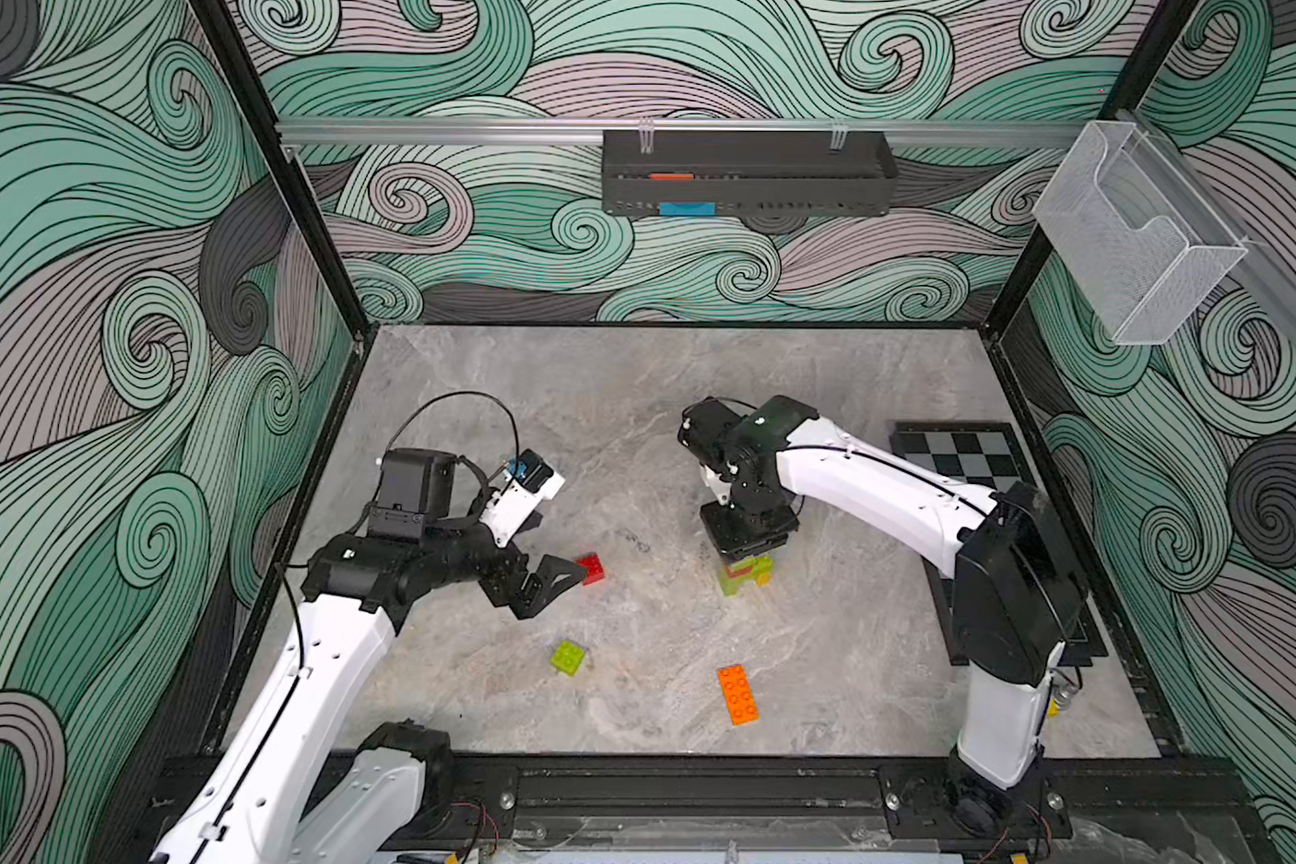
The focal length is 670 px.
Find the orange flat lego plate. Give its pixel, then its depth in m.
(735, 683), 0.829 m
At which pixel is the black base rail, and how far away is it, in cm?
(481, 792), 75.3 cm
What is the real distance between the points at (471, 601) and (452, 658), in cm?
7.6
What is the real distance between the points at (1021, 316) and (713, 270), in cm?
56.1
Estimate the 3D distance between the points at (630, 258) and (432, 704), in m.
0.744
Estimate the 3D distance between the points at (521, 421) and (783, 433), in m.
0.590
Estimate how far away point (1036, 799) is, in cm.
74.4
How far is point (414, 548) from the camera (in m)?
0.552
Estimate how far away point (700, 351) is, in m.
1.201
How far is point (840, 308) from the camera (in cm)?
124.1
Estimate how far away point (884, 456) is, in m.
0.571
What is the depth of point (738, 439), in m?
0.640
